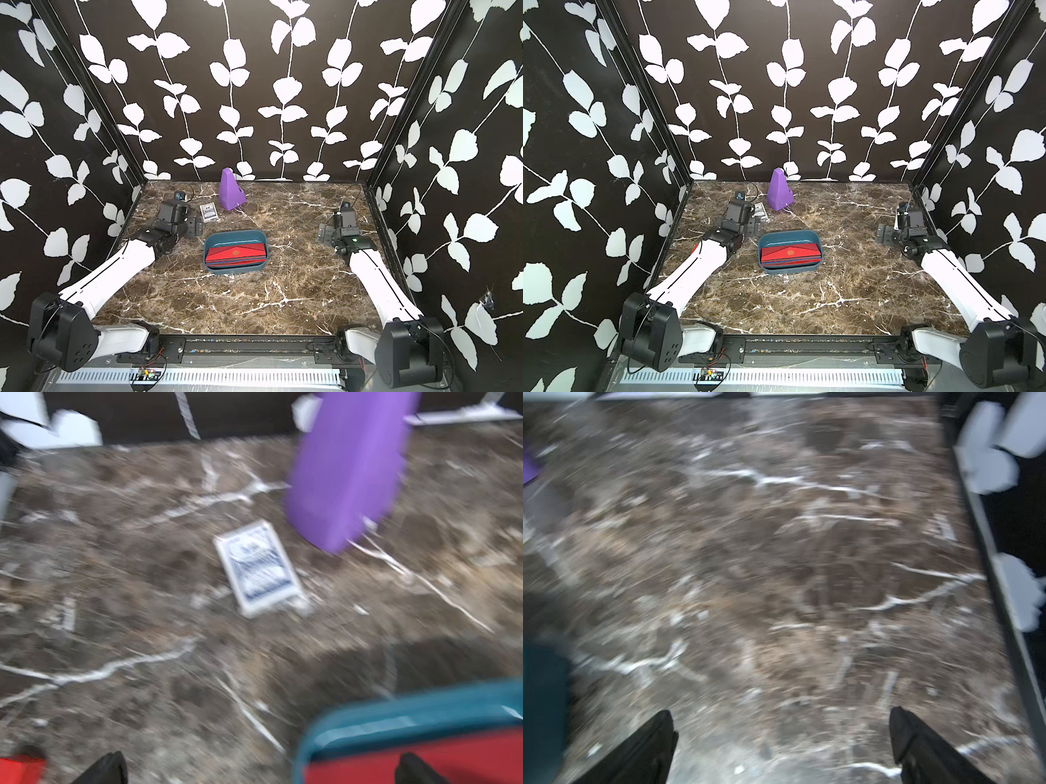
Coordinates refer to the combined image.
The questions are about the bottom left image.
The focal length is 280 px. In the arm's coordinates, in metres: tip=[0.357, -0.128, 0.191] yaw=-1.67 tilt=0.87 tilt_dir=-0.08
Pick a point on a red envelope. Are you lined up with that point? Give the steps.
Red envelope: pixel (509, 774)
Where the gripper would land if lowered straight down: (258, 743)
Gap right in the picture ≈ 0.188 m
Gap up in the picture ≈ -0.020 m
Picture right, in the arm's axes = (cos(yaw), sin(yaw)) = (cos(-1.67), sin(-1.67)) = (-0.099, -0.995)
Picture up, in the arm's axes = (-sin(yaw), cos(yaw)) = (0.995, -0.099)
Move = gap right * picture right + gap up * picture up = 0.188 * (-0.099, -0.995) + (-0.020) * (0.995, -0.099) = (-0.039, -0.185) m
Target = tip + move = (0.357, -0.128) + (-0.039, -0.185) = (0.318, -0.313) m
Distance to move = sqrt((-0.039)^2 + (-0.185)^2) = 0.189 m
Lined up (within 0.02 m)? 0.189 >= 0.02, so no
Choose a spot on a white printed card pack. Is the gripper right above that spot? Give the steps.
White printed card pack: pixel (255, 567)
Where the gripper would land if lowered straight down: (258, 743)
Gap right in the picture ≈ -0.001 m
Gap up in the picture ≈ 0.167 m
Picture right, in the arm's axes = (cos(yaw), sin(yaw)) = (cos(-1.67), sin(-1.67)) = (-0.099, -0.995)
Picture up, in the arm's axes = (-sin(yaw), cos(yaw)) = (0.995, -0.099)
Move = gap right * picture right + gap up * picture up = -0.001 * (-0.099, -0.995) + 0.167 * (0.995, -0.099) = (0.166, -0.016) m
Target = tip + move = (0.357, -0.128) + (0.166, -0.016) = (0.523, -0.144) m
Distance to move = sqrt(0.166^2 + (-0.016)^2) = 0.167 m
Lined up (within 0.02 m)? 0.167 >= 0.02, so no
